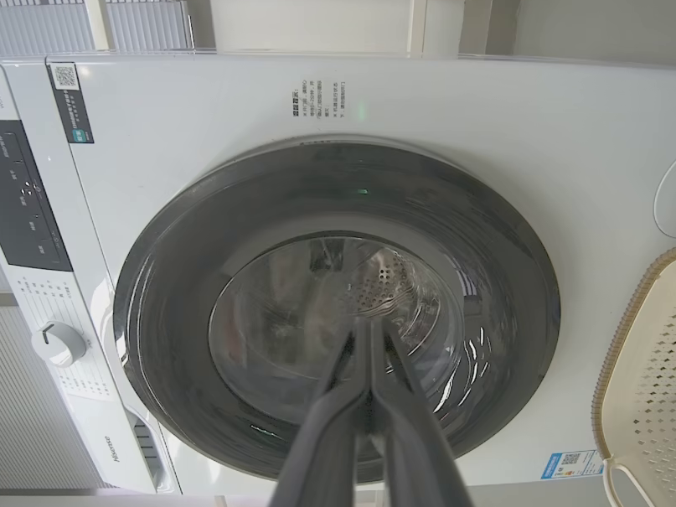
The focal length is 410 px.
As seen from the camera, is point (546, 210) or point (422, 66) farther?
point (546, 210)

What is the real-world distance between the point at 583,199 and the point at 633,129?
7.5cm

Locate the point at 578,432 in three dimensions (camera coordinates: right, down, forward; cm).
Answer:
(34.0, 25.4, 56.4)

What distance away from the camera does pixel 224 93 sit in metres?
0.355

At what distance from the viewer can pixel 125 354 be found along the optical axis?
43.7 cm

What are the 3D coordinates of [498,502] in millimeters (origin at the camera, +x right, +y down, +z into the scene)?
(444, 688, 1106)

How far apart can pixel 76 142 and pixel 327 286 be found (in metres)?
0.284

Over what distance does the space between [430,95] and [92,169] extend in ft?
1.012

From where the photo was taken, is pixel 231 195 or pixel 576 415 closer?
pixel 231 195

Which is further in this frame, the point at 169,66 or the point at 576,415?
the point at 576,415

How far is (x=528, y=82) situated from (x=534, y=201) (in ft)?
0.369

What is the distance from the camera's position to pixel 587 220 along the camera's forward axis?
0.411m

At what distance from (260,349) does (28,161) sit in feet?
1.009

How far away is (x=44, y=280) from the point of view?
448mm

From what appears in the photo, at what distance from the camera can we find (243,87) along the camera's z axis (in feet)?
1.158

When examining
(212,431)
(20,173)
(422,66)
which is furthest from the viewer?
(212,431)

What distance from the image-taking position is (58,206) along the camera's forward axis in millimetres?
405

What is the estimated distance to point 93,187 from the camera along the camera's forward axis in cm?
39.4

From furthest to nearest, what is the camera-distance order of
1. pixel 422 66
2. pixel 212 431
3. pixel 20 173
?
pixel 212 431, pixel 20 173, pixel 422 66

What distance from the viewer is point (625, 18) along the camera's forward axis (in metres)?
0.608

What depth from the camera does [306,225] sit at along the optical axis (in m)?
0.391

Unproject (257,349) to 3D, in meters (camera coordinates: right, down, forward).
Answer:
(-0.099, 0.120, 0.519)

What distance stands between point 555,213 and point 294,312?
0.310 metres
